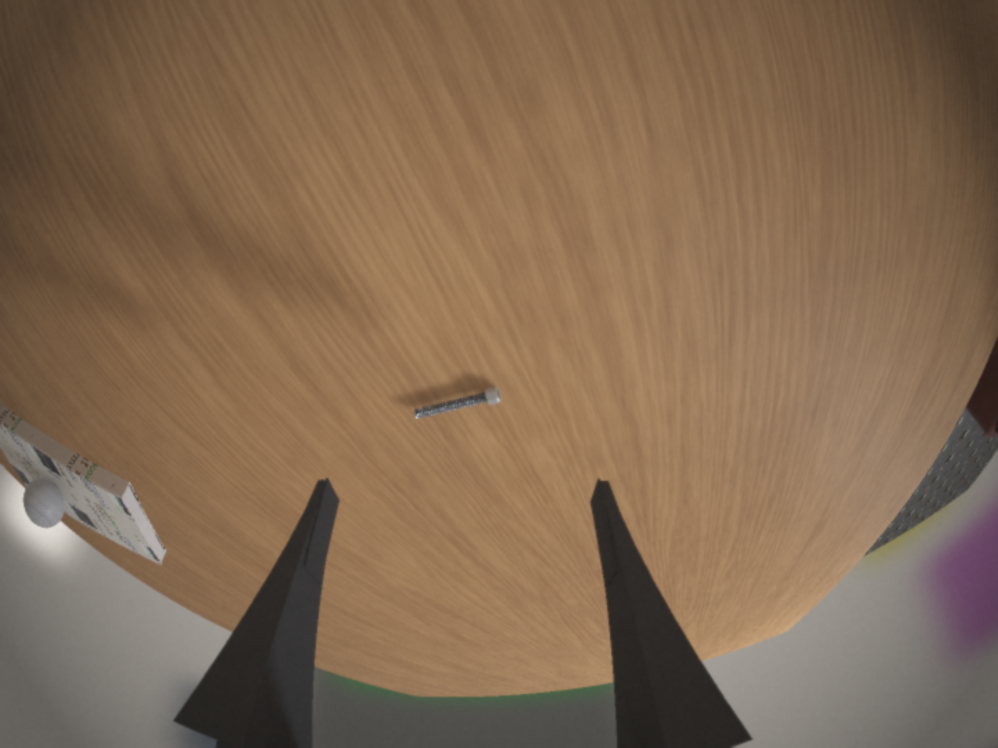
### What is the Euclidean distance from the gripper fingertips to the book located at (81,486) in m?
0.319 meters

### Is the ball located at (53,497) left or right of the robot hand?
Left

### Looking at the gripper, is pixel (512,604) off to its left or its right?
Right

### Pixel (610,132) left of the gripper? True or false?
False

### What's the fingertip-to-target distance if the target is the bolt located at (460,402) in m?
0.039 meters

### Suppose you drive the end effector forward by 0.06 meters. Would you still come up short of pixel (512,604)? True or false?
False

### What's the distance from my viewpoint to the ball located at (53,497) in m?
0.179 meters

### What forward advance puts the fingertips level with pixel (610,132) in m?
0.044 meters

